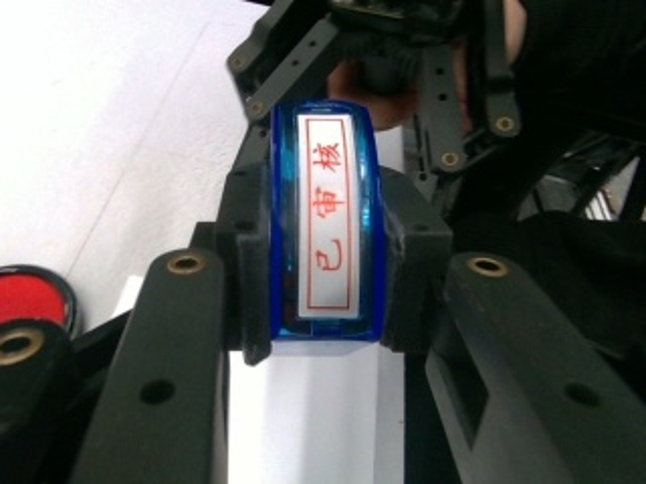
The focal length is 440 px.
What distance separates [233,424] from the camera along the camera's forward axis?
0.21 metres

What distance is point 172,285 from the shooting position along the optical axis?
0.07m

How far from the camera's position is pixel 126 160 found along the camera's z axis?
29.6 centimetres

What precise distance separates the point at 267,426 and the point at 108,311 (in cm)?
10.6

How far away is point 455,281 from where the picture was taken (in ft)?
0.27

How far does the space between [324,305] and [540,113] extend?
333 mm

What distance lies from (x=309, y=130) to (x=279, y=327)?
4.6 cm

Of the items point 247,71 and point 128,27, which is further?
point 128,27

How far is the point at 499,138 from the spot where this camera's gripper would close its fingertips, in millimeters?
103

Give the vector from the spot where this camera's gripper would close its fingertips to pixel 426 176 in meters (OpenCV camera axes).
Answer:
(0.044, -0.020, 0.063)

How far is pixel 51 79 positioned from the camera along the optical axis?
0.33 metres

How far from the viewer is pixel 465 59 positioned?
0.605 feet

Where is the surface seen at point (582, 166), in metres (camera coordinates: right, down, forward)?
(0.474, -0.139, 0.848)

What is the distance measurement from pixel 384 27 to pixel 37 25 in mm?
349

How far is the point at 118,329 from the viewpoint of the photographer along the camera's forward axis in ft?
0.24

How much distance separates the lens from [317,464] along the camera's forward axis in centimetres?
21.3

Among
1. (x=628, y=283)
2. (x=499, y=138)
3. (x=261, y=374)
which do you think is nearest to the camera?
(x=499, y=138)

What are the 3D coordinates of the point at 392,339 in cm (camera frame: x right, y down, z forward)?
(1.5, 2.1, 9.6)

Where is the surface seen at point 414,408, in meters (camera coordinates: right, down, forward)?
(0.049, 0.090, 0.242)

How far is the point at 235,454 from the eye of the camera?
20.5 cm

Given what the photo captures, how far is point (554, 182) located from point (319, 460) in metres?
0.87

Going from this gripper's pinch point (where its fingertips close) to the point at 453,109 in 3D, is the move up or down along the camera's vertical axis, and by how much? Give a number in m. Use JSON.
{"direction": "up", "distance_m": 0.045}

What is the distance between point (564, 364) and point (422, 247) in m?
0.03

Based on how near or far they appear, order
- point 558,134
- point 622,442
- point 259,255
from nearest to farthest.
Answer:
point 622,442 < point 259,255 < point 558,134

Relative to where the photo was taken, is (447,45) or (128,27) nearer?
(447,45)

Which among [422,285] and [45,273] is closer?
[422,285]

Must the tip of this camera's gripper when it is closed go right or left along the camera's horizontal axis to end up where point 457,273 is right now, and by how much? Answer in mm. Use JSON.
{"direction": "right", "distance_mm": 29}
